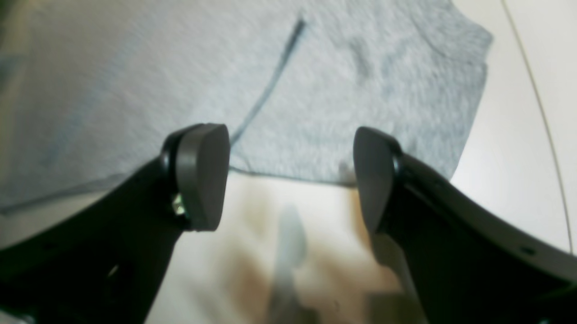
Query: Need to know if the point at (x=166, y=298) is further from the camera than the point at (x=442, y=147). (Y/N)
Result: Y
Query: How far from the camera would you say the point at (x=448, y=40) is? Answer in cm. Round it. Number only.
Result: 17
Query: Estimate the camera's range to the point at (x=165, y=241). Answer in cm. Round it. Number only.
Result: 8
